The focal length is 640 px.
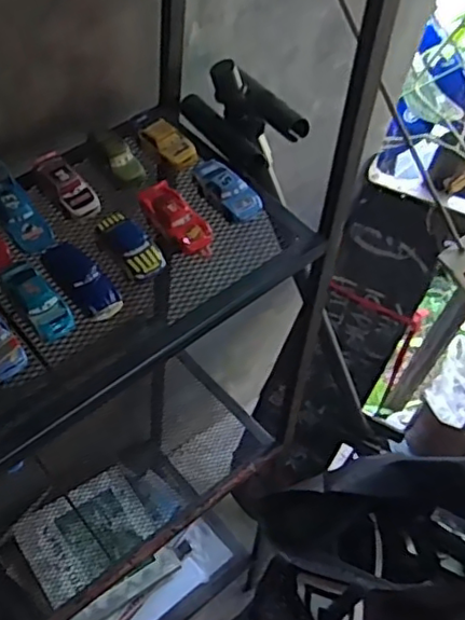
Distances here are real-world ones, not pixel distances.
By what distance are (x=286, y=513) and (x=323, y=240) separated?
46.3cm

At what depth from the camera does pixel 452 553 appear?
3.373ft

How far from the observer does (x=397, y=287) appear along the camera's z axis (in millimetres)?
1342

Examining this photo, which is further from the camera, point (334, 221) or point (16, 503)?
point (16, 503)

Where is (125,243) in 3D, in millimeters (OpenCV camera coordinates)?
(-96, -58, 577)

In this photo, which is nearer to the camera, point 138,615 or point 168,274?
point 168,274

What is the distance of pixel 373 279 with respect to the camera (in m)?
1.34

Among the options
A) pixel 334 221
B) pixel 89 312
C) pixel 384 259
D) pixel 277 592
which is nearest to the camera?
pixel 89 312

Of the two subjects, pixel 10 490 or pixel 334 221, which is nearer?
pixel 334 221

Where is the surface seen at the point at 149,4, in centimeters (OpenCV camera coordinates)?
(-8.3, -29.1, 64.8)

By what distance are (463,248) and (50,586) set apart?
861 millimetres

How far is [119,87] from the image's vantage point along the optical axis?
701 mm

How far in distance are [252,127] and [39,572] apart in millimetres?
857

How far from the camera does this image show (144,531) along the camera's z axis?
3.796ft

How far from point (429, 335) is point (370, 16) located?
46.88 inches

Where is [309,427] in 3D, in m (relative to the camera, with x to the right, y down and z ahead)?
(0.168, 0.267, 1.458)

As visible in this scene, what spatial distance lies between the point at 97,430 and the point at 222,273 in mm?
790

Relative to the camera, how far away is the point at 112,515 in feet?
3.84

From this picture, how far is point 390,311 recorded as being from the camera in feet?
4.45

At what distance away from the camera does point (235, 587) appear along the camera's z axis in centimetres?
139.6

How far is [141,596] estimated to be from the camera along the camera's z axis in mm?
1114

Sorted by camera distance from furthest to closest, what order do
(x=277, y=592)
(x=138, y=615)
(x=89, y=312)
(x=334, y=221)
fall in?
(x=138, y=615) → (x=277, y=592) → (x=334, y=221) → (x=89, y=312)

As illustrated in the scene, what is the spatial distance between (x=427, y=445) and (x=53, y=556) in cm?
88.4
